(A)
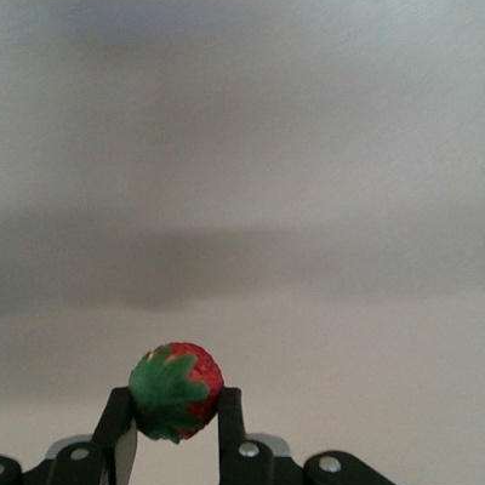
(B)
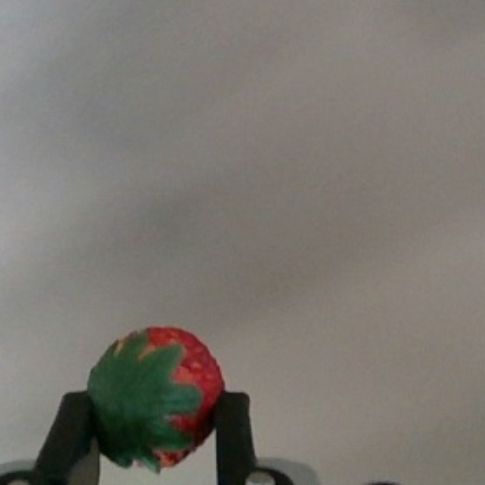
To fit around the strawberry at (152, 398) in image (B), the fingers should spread 1.2 inches.
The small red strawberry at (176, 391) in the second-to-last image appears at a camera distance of 5.8 inches.
